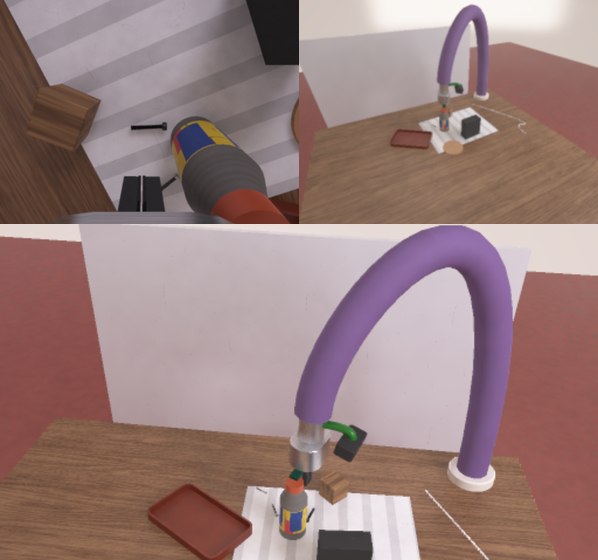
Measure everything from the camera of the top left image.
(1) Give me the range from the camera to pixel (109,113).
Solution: 178 millimetres
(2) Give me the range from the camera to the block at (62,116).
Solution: 139 millimetres
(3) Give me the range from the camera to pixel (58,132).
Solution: 142 millimetres
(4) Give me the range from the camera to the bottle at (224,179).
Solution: 93 millimetres
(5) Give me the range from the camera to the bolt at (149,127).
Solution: 176 millimetres
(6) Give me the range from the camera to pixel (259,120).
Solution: 180 millimetres
